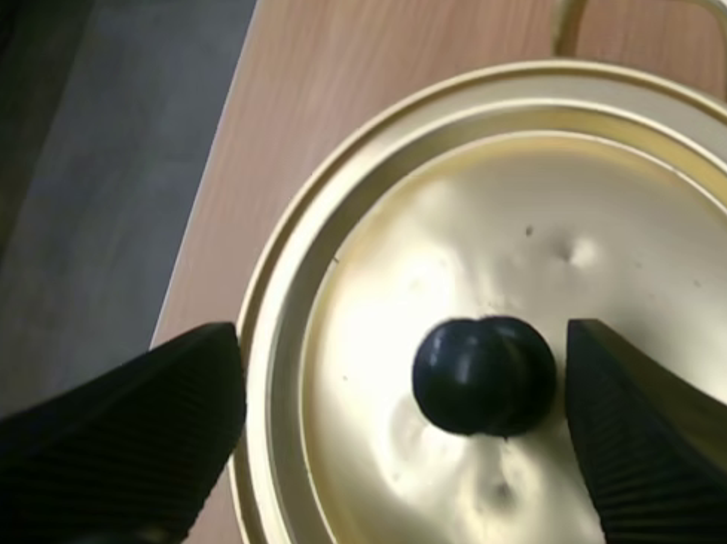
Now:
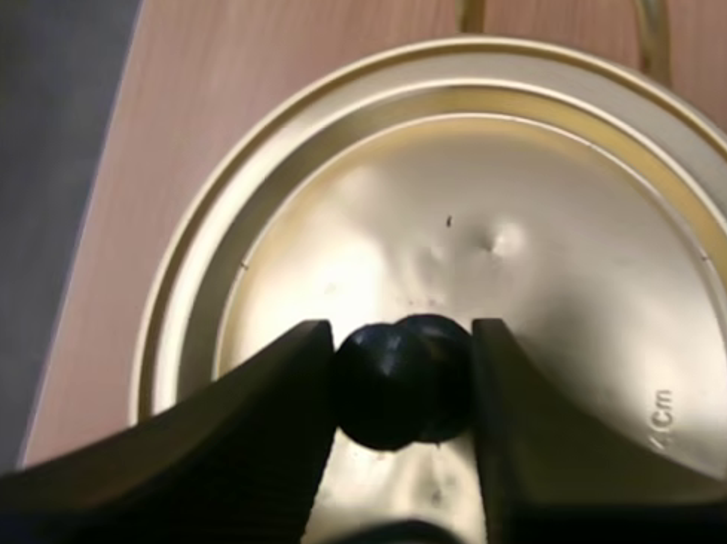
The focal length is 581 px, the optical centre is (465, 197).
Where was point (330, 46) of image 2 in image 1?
[422, 73]
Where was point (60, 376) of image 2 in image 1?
hidden
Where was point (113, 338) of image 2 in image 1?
hidden
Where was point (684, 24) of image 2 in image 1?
out of view
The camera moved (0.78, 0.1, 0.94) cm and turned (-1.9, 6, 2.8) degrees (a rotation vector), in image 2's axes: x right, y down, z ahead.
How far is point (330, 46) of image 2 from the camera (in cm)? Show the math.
Same point in image 1: (422, 73)
Lens distortion: small
Without the rotation = (422, 73) rotated by (1.9, -6, -2.8) degrees = (353, 55)
Disparity in x = 353 - 330 = 23 px
Pixels from centre = 353 - 465 = -112 px
Depth = (focal length * move right - pixels from centre * move ahead) / disparity = (581 * 0.78 - (-112) * 0.94) / 23 = (453.18 - (-105.28)) / 23 = 558.46 / 23 = 24.3 cm
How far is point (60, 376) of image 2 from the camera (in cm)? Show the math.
Same point in image 1: hidden, so can't triangulate
Depth: about 24.5 cm
